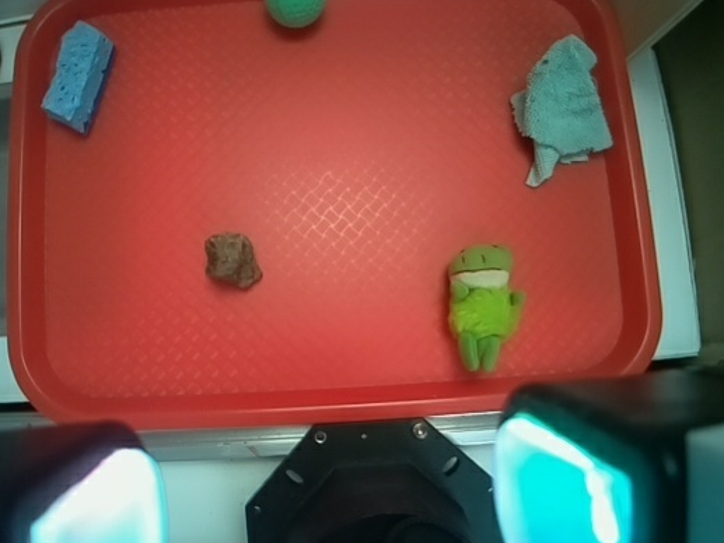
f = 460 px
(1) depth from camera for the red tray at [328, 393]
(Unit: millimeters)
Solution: Depth: 283mm.
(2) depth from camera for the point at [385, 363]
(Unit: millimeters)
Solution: Depth: 292mm.
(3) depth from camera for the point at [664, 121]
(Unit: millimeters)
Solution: Depth: 336mm.
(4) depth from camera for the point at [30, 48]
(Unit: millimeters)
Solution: Depth: 290mm.
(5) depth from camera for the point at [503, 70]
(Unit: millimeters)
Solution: Depth: 323mm.
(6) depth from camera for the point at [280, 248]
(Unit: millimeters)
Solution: Depth: 297mm.
